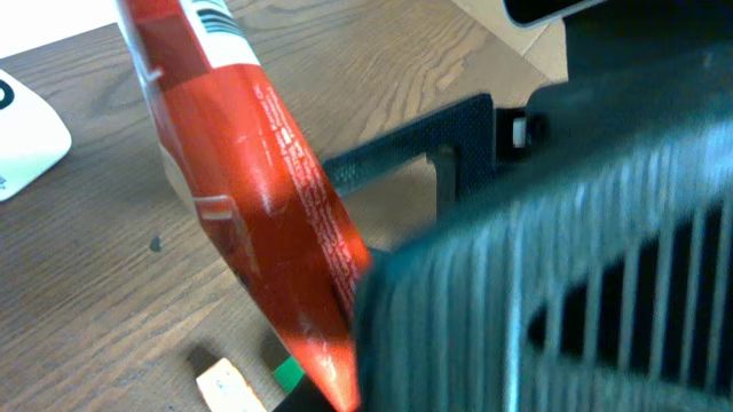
Find the distance between the spot at (542, 120) and the camera. Give it in millimetres. Just the number.
101
Compare the spot at (205, 274) with the spot at (519, 80): which one is closer to the camera?
spot at (205, 274)
From this vantage point, how far off is the spot at (64, 318) in millimetres? Just the number.
305
From this vantage point, how far off is the spot at (34, 318) in millimetres? Just the number.
298
Work out how far the spot at (542, 120) is from the spot at (34, 318). Give it in millimetres. Just the number.
391
Report the depth value at the spot at (23, 284). Give it in millimetres. Just the number.
306
For this image, is the spot at (157, 271) less than 610 mm away from the camera?
yep
